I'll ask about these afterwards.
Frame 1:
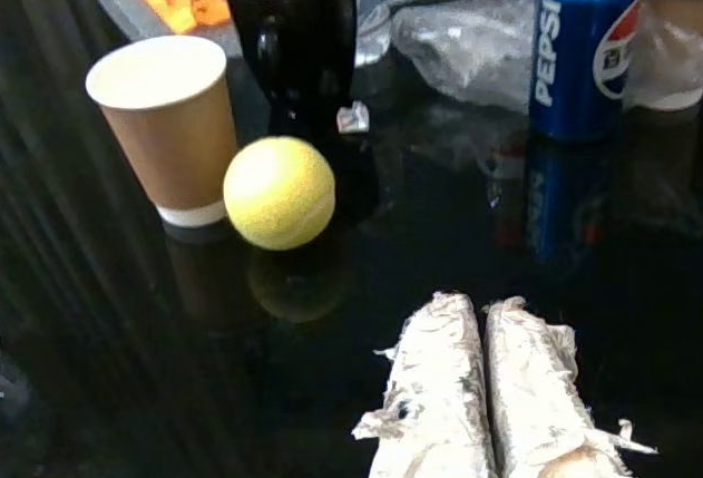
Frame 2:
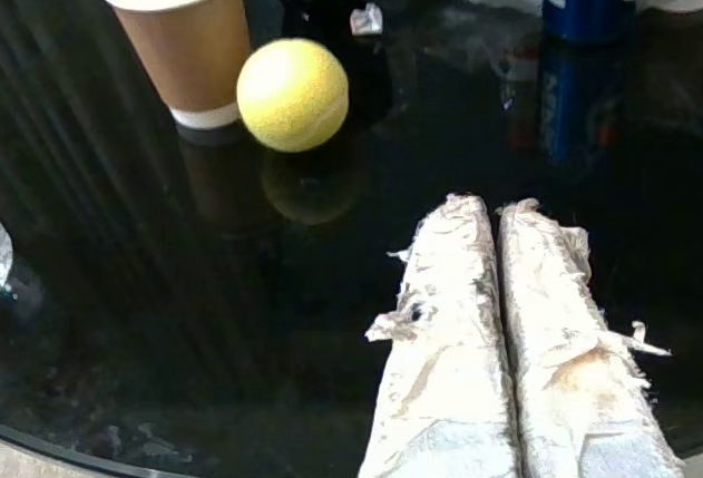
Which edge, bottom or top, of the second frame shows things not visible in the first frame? bottom
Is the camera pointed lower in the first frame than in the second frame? no
